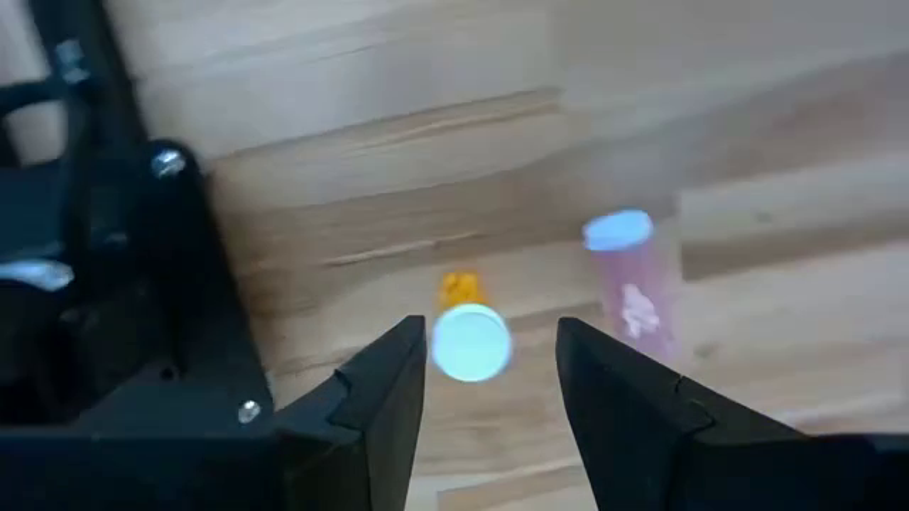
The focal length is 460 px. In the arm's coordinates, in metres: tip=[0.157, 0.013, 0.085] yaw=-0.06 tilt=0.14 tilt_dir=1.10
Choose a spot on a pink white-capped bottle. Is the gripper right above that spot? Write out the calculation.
Pink white-capped bottle: at (629, 277)
Spot straight below the gripper: (468, 253)
Offset right in the picture ~ 0.076 m
Offset up in the picture ~ -0.012 m
Picture right, in the arm's axes = (cos(yaw), sin(yaw)) = (cos(-0.06), sin(-0.06)) = (0.998, -0.060)
Picture up, in the arm's axes = (-sin(yaw), cos(yaw)) = (0.060, 0.998)
Move = offset right * picture right + offset up * picture up = 0.076 * (0.998, -0.060) + (-0.012) * (0.060, 0.998) = (0.075, -0.017) m
New position = tip + move = (0.157, 0.013) + (0.075, -0.017) = (0.232, -0.004) m
Length of the move = sqrt(0.075**2 + (-0.017)**2) = 0.077 m
Lined up (within 0.02 m)? 0.077 >= 0.02, so no
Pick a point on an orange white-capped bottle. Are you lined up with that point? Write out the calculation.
Orange white-capped bottle: at (466, 330)
Spot straight below the gripper: (468, 253)
Offset right in the picture ~ -0.005 m
Offset up in the picture ~ -0.013 m
Picture right, in the arm's axes = (cos(yaw), sin(yaw)) = (cos(-0.06), sin(-0.06)) = (0.998, -0.060)
Picture up, in the arm's axes = (-sin(yaw), cos(yaw)) = (0.060, 0.998)
Move = offset right * picture right + offset up * picture up = -0.005 * (0.998, -0.060) + (-0.013) * (0.060, 0.998) = (-0.006, -0.013) m
New position = tip + move = (0.157, 0.013) + (-0.006, -0.013) = (0.151, 0.000) m
Length of the move = sqrt((-0.006)**2 + (-0.013)**2) = 0.014 m
Lined up (within 0.02 m)? 0.014 < 0.02, so yes
